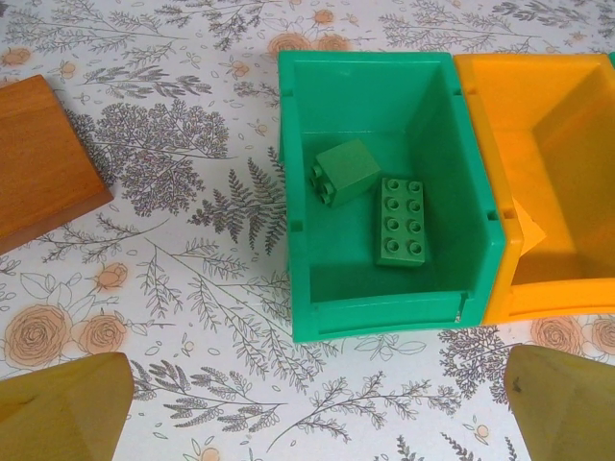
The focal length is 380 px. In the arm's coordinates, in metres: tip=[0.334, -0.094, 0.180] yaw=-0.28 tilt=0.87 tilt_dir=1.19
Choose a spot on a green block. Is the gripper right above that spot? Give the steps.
Green block: at (344, 172)
Where the gripper would land: (286, 384)
Offset right in the picture ≈ 0.037 m
Offset up in the picture ≈ 0.140 m
Picture right, in the arm's axes = (cos(yaw), sin(yaw)) = (cos(-0.28), sin(-0.28)) = (0.961, -0.276)
Picture up, in the arm's axes = (-sin(yaw), cos(yaw)) = (0.276, 0.961)
Move = offset right × picture right + offset up × picture up = 0.037 × (0.961, -0.276) + 0.140 × (0.276, 0.961) = (0.074, 0.124) m
Target = tip + move = (0.334, -0.094) + (0.074, 0.124) = (0.408, 0.030) m
Length of the move = √(0.074² + 0.124²) = 0.144 m
Lined up (within 0.02 m)? 0.144 ≥ 0.02, so no
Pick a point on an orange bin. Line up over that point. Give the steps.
Orange bin: at (541, 109)
Where the gripper would land: (286, 384)
Offset right in the picture ≈ 0.203 m
Offset up in the picture ≈ 0.206 m
Picture right, in the arm's axes = (cos(yaw), sin(yaw)) = (cos(-0.28), sin(-0.28)) = (0.961, -0.276)
Picture up, in the arm's axes = (-sin(yaw), cos(yaw)) = (0.276, 0.961)
Move = offset right × picture right + offset up × picture up = 0.203 × (0.961, -0.276) + 0.206 × (0.276, 0.961) = (0.252, 0.142) m
Target = tip + move = (0.334, -0.094) + (0.252, 0.142) = (0.586, 0.048) m
Length of the move = √(0.252² + 0.142²) = 0.289 m
Already lined up (within 0.02 m)? 0.289 ≥ 0.02, so no
